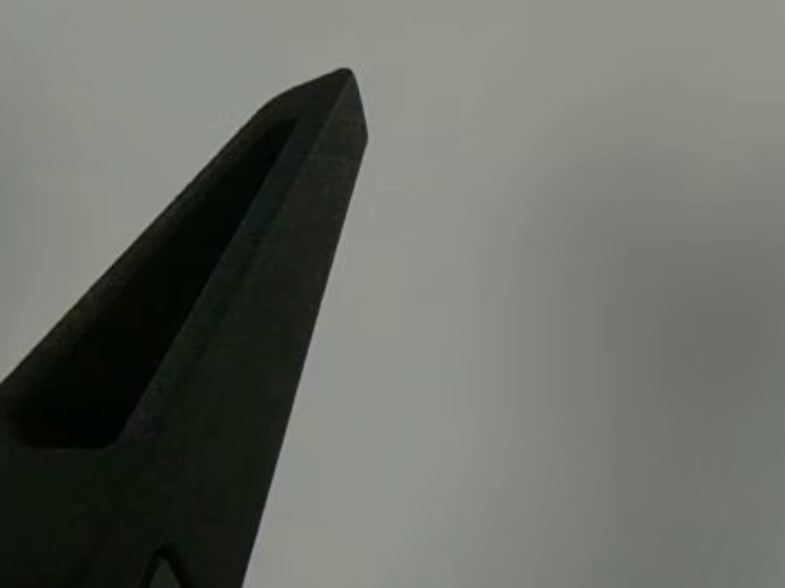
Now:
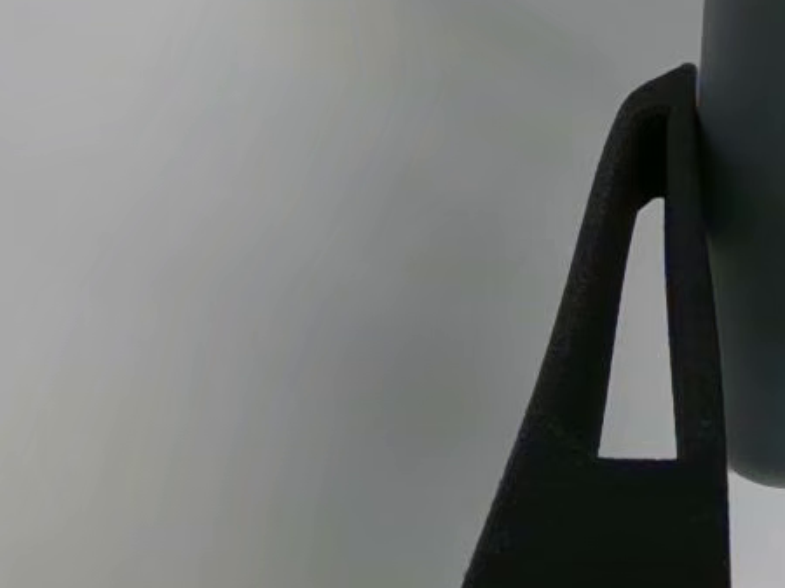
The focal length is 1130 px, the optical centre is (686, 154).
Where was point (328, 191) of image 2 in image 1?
[714, 81]
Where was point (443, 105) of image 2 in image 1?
[769, 39]
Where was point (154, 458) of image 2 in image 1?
[637, 207]
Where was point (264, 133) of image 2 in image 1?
[680, 58]
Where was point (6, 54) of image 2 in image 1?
[555, 34]
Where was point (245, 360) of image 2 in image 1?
[679, 160]
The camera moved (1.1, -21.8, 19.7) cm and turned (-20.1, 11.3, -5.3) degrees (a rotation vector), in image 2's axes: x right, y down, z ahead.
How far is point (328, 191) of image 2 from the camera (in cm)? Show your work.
Same point in image 1: (714, 81)
Lens distortion: small
With the camera's turn undone = (714, 81) rotated by (20.1, -11.3, 5.3) degrees = (507, -357)
Shift in y = -357 - 191 = -548 px
Pixels from centre = -357 - 154 = -511 px
Depth = (focal length * move down - pixels from centre * move ahead) / shift = (1130 * (-21.8) - (-511) * 19.7) / (-548) = (-24634 - (-10066.7)) / (-548) = -14567.3 / (-548) = 26.6 cm
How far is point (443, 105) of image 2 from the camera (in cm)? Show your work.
Same point in image 1: (769, 39)
Lens distortion: small
With the camera's turn undone = (769, 39) rotated by (20.1, -11.3, 5.3) degrees = (572, -399)
Shift in y = -399 - 105 = -504 px
Pixels from centre = -399 - 154 = -553 px
Depth = (focal length * move down - pixels from centre * move ahead) / shift = (1130 * (-21.8) - (-553) * 19.7) / (-504) = (-24634 - (-10894.1)) / (-504) = -13739.9 / (-504) = 27.3 cm
